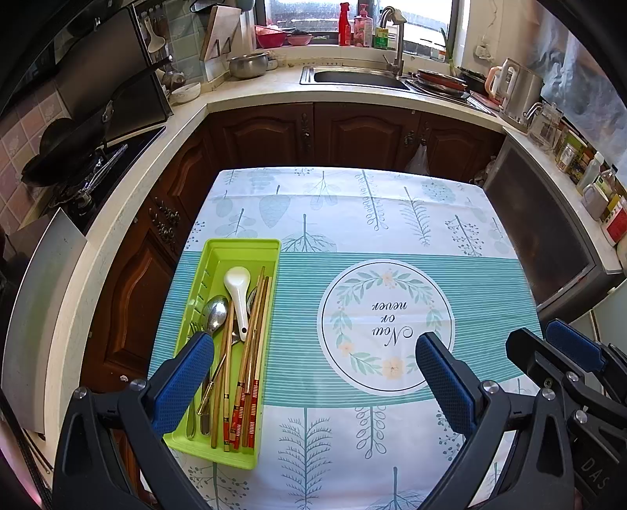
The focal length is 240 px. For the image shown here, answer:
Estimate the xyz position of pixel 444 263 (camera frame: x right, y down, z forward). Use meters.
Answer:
(0.229, -0.004, 0.373)

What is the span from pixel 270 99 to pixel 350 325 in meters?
0.690

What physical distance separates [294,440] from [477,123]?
1036mm

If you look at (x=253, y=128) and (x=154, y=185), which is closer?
(x=154, y=185)

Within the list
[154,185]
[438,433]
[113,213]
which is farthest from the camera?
[154,185]

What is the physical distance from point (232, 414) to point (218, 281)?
7.84 inches

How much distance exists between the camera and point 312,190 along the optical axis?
0.473 meters

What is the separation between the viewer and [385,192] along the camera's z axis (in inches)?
18.58

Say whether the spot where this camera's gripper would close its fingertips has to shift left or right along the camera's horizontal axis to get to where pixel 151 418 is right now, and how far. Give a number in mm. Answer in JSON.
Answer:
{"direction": "left", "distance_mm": 55}

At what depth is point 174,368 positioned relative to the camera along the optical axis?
0.078 m

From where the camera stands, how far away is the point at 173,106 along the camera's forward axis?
641mm

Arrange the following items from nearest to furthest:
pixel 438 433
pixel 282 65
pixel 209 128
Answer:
pixel 438 433, pixel 209 128, pixel 282 65

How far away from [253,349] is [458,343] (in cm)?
29.2

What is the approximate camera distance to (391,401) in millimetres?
261

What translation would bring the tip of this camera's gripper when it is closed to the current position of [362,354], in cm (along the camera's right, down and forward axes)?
(6.6, 8.1, 16.7)

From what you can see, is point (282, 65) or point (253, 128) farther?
point (282, 65)

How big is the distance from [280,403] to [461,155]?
1.008 m

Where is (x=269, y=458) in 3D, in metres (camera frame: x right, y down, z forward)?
(-0.052, 0.235, 0.223)

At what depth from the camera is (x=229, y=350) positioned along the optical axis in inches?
11.27

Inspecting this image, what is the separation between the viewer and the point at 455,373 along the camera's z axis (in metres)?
0.075

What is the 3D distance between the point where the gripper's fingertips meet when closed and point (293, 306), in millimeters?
210

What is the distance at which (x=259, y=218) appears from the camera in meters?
0.432

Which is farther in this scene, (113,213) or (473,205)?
(473,205)

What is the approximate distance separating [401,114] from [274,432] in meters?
0.886

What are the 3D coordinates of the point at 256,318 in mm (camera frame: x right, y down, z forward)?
(-74, 70, 311)

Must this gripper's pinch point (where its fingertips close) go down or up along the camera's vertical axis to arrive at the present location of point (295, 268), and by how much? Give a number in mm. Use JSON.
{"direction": "up", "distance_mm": 31}

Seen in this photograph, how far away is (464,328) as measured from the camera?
30.9 centimetres
